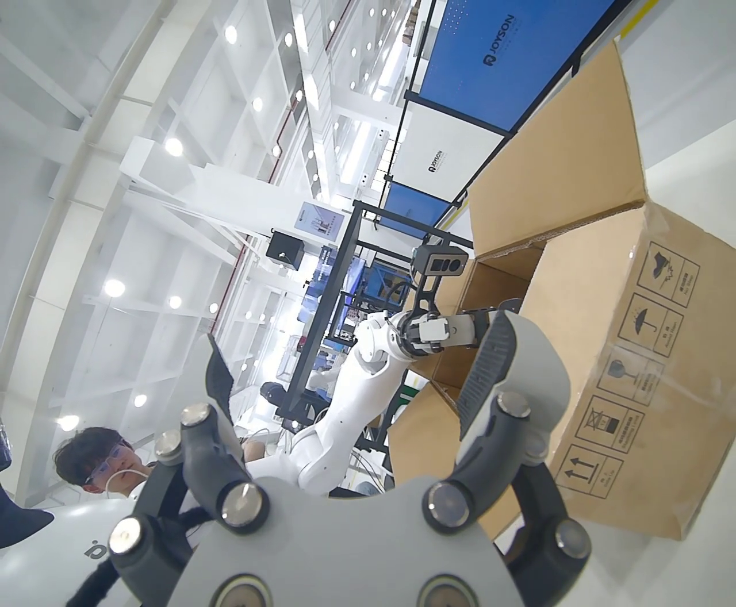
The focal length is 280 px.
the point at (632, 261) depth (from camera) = 17.0 centimeters.
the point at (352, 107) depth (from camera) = 496.8 centimeters.
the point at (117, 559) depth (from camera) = 5.3 centimeters.
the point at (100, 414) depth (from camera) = 341.0 centimeters.
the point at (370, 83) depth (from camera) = 557.3 centimeters.
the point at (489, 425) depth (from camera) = 6.8 centimeters.
